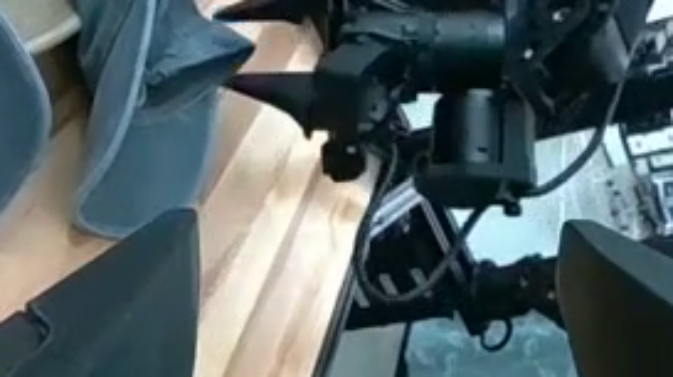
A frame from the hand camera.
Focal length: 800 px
| range to the point at (371, 168) | 85.8 cm |
| measured depth of the point at (277, 154) | 68.9 cm |
| dist the point at (257, 80) to the point at (371, 168) | 28.4 cm |
| closer one (the point at (257, 80), the point at (92, 50)) | the point at (92, 50) |
| closer one (the point at (457, 232), the point at (94, 200)) | the point at (94, 200) |
| the point at (301, 358) distance to camera | 65.7 cm |
| the point at (457, 232) to the point at (94, 200) dist | 54.0 cm |
